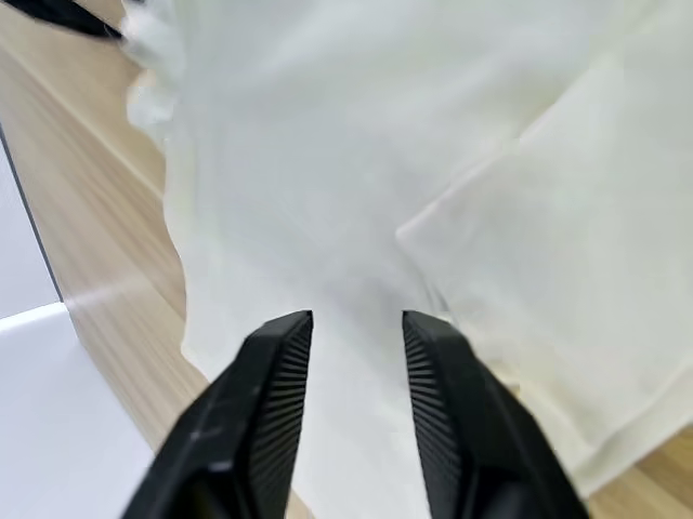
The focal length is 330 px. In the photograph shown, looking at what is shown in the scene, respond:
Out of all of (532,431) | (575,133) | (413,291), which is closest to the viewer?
(532,431)

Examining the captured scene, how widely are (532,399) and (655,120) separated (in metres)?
0.095

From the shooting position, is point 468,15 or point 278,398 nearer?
point 278,398

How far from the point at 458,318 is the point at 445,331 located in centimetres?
5.7

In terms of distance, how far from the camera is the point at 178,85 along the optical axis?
21.5 centimetres

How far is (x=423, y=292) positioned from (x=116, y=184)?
1.060 feet

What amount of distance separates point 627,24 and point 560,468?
10.9 cm

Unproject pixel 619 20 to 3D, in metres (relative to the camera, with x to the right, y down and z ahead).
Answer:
(0.070, -0.069, 0.084)

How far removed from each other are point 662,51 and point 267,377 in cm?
12.4

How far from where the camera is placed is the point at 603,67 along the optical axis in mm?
89

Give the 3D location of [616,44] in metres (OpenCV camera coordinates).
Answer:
(0.071, -0.064, 0.086)

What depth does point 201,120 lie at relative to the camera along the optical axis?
0.211 m

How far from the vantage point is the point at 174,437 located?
5.7cm

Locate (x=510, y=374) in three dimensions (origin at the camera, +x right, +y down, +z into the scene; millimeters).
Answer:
(61, 35, 125)

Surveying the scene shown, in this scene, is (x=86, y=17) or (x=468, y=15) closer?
(x=468, y=15)

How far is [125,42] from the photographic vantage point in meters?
0.235

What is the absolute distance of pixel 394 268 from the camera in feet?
0.473

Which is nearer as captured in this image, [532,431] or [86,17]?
[532,431]

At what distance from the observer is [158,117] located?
0.238 meters

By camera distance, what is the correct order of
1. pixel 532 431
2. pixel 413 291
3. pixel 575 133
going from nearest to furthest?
1. pixel 532 431
2. pixel 575 133
3. pixel 413 291

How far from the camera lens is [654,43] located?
81 mm

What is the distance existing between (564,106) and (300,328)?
0.100 metres

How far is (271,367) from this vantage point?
0.217ft
